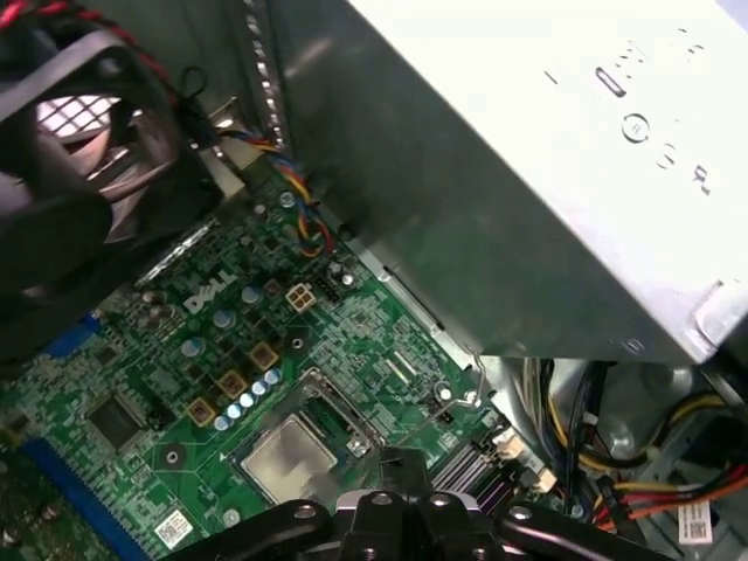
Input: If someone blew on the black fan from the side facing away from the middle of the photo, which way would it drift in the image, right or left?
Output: right
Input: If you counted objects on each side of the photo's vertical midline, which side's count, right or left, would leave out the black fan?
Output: right
